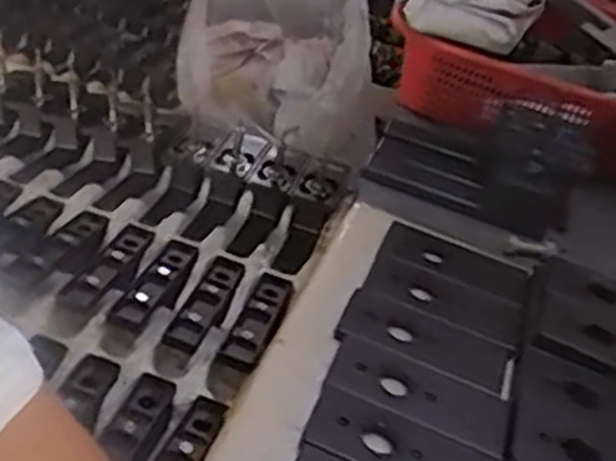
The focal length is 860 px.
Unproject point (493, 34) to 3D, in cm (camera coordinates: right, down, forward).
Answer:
(16.2, -17.2, 76.1)

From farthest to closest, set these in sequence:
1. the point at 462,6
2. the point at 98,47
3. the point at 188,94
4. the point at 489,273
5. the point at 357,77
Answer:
the point at 98,47, the point at 357,77, the point at 188,94, the point at 462,6, the point at 489,273

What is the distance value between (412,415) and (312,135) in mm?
771

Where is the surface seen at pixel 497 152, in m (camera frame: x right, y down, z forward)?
(0.164, -0.068, 0.762)

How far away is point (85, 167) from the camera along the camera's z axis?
95.3 centimetres

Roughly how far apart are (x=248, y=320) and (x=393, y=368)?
0.769 feet

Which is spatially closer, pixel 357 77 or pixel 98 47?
pixel 357 77

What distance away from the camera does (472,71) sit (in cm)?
78.7

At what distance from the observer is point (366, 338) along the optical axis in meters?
0.550

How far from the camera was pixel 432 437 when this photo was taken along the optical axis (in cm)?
49.4

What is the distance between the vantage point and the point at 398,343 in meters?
0.553

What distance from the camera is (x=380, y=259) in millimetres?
629

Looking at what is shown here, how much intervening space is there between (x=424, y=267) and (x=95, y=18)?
1115mm

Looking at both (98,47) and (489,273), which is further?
(98,47)

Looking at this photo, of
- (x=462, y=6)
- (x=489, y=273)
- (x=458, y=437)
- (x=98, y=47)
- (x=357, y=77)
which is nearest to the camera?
(x=458, y=437)

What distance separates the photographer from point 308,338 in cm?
54.2

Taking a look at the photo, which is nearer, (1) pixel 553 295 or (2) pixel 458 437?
(2) pixel 458 437

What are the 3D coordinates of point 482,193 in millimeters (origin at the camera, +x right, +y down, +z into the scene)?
(143, -31, 723)

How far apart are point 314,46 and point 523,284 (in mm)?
837

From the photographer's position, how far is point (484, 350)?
0.567m

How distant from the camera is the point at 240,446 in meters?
0.467

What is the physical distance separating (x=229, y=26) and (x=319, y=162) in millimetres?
442

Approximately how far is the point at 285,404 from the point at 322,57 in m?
0.920
